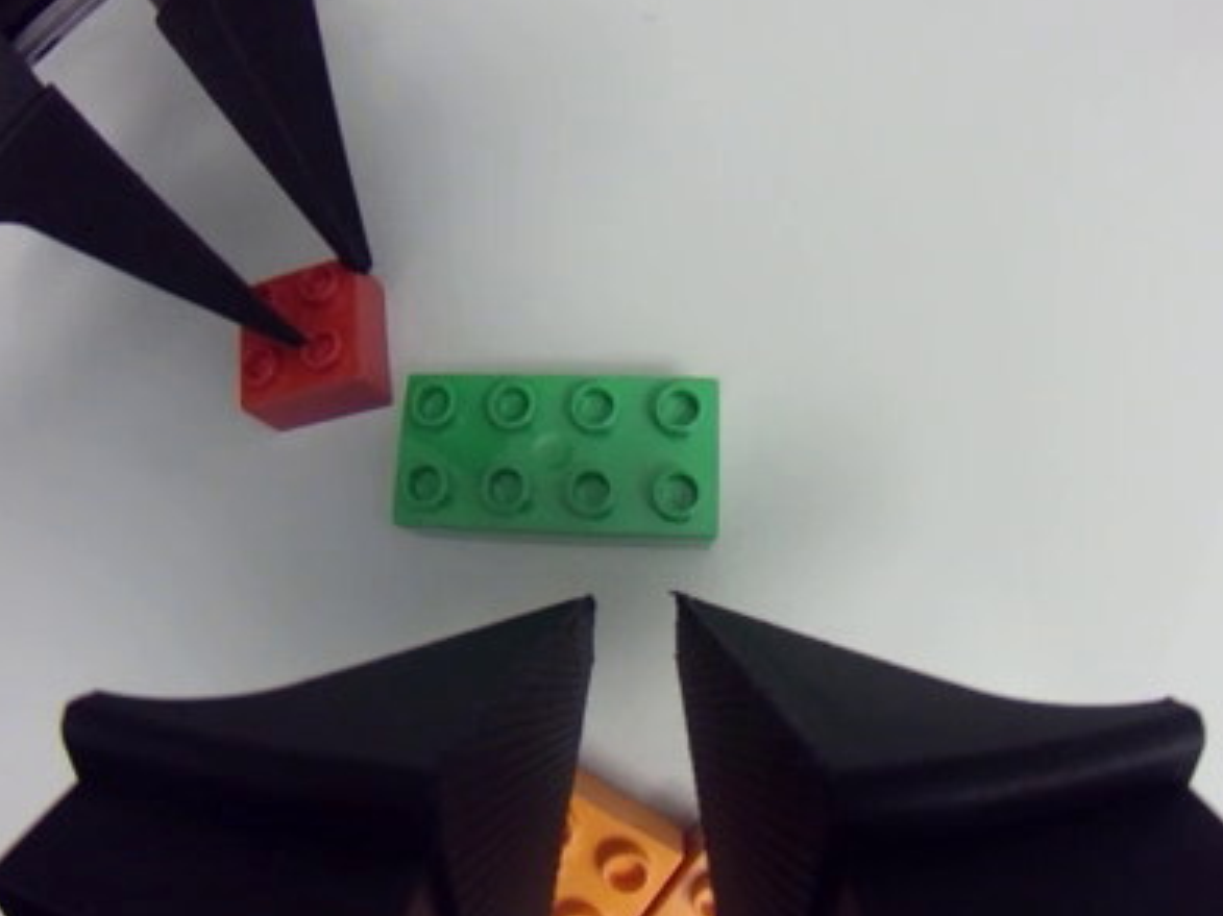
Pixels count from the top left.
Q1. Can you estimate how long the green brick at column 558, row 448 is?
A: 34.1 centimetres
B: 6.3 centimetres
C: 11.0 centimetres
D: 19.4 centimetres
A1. B

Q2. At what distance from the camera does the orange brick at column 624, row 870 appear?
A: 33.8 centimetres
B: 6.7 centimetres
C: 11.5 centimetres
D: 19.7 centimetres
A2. C

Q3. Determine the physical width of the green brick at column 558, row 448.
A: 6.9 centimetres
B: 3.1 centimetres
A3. B

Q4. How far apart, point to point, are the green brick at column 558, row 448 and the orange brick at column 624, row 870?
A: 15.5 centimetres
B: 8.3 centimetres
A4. B

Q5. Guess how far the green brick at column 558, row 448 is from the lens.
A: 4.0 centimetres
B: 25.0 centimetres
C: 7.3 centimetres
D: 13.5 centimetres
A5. D

